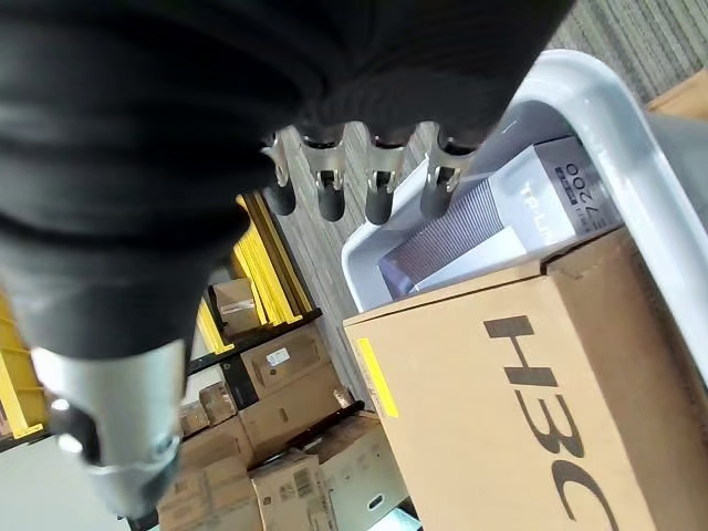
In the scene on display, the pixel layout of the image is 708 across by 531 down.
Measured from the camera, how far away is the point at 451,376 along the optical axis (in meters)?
0.299

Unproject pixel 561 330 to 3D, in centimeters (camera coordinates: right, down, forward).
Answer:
(13.3, 2.8, 20.7)

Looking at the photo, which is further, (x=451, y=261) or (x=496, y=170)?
(x=451, y=261)

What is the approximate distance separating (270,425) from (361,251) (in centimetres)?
140.9

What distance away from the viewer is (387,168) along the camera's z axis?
0.150 m

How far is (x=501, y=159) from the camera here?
0.954 feet

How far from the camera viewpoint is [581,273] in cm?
20.6

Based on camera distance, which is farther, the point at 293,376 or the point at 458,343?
the point at 293,376

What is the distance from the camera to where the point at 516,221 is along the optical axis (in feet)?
0.973

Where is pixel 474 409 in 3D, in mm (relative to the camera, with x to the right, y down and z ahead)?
(113, 105, 288)

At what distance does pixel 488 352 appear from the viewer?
255mm

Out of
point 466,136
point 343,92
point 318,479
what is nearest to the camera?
point 343,92

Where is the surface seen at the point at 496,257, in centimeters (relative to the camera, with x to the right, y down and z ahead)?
(14.7, -2.3, 32.3)

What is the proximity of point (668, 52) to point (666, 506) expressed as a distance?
0.592 metres

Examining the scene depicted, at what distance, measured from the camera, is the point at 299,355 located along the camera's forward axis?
1770 millimetres

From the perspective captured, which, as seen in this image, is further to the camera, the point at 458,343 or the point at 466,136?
the point at 458,343

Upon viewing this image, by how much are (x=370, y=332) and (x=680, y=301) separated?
26.3 centimetres

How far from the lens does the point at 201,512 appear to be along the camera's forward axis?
3.808 feet

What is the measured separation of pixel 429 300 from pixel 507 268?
0.250 feet

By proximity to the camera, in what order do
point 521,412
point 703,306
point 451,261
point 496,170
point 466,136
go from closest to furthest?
point 466,136
point 703,306
point 521,412
point 496,170
point 451,261

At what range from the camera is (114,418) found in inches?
2.47

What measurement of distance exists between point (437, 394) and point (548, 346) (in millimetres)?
130

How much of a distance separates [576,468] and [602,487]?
0.63 inches
